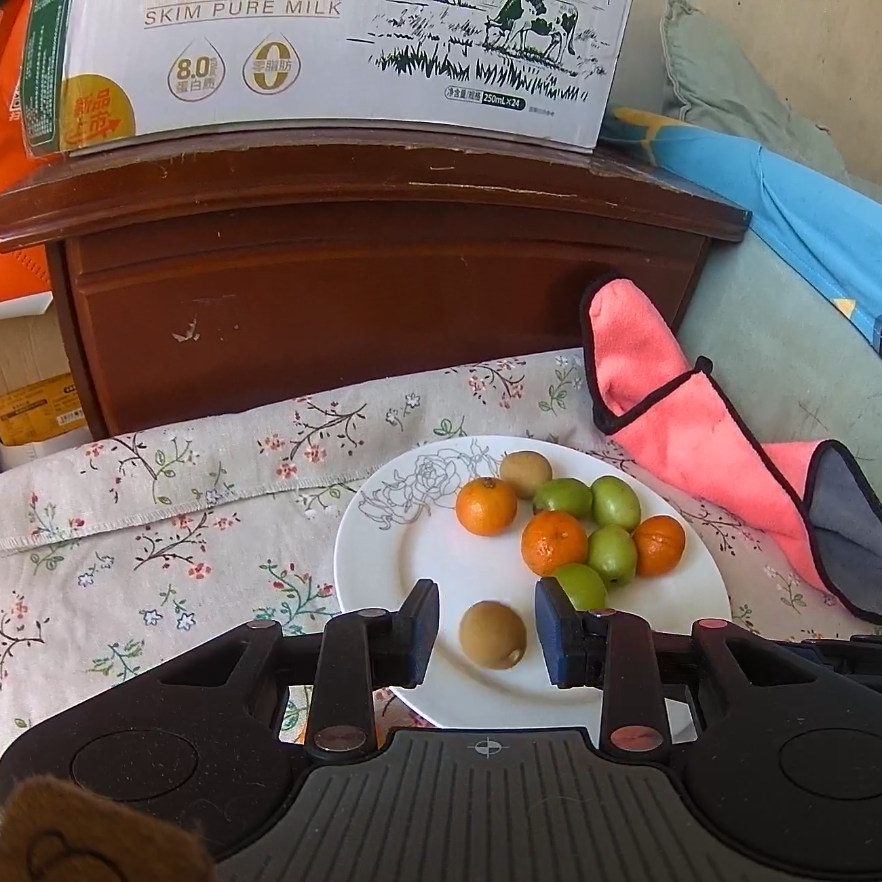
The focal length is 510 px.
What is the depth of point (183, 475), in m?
0.227
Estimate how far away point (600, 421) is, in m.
0.360
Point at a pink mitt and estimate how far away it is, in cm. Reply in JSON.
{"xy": [686, 435], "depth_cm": 35.0}
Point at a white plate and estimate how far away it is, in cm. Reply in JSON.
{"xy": [395, 543], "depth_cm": 24.0}
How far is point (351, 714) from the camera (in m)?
0.067
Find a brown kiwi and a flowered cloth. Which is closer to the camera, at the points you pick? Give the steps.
Brown kiwi: pixel (493, 635), depth ≈ 19.6 cm
Flowered cloth: pixel (150, 516), depth ≈ 22.1 cm
Comparison: 19.6 < 22.1
Answer: brown kiwi
